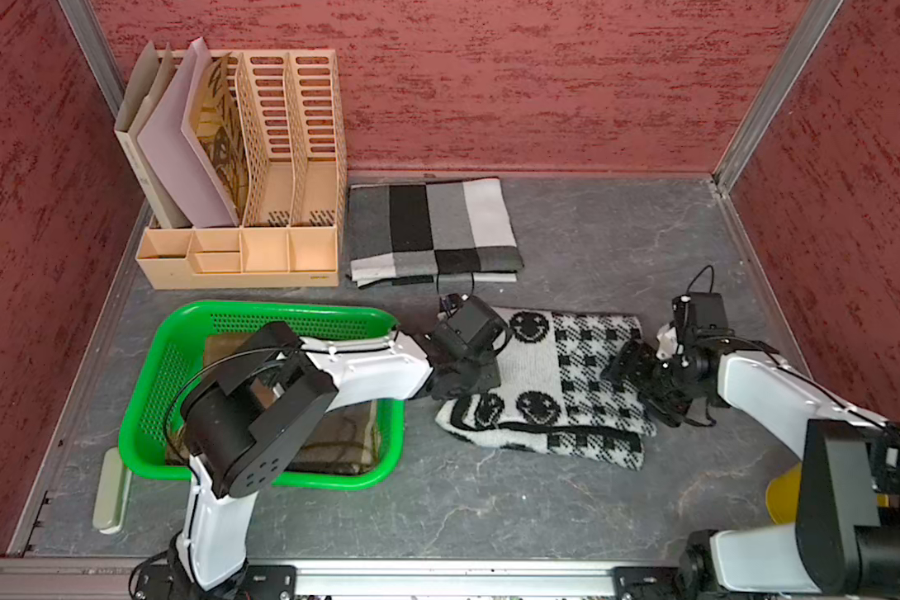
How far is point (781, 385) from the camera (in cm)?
56.8
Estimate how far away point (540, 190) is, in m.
1.226
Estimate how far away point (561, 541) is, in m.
0.801
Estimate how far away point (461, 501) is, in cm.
83.8
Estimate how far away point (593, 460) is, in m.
0.858
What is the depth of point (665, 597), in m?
0.753
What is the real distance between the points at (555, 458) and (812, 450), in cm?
43.4
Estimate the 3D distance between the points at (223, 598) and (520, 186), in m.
0.872
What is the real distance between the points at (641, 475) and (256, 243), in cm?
70.0
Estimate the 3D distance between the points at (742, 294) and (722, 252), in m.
0.096
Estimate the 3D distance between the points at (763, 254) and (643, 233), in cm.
23.3
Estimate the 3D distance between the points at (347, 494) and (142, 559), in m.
0.269
